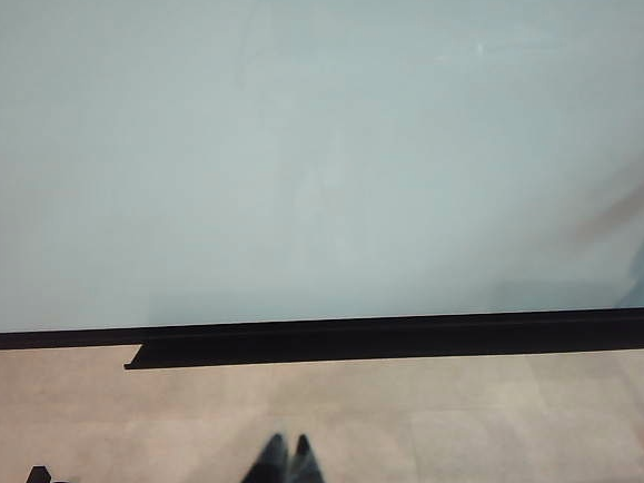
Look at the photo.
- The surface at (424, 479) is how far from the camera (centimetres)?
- 37.0 centimetres
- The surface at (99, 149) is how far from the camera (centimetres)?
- 43.2 centimetres
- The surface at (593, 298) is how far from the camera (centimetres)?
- 50.8 centimetres
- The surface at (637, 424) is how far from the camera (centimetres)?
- 39.8 centimetres
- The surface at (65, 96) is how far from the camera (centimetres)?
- 41.0 centimetres
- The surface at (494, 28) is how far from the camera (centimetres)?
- 37.6 centimetres
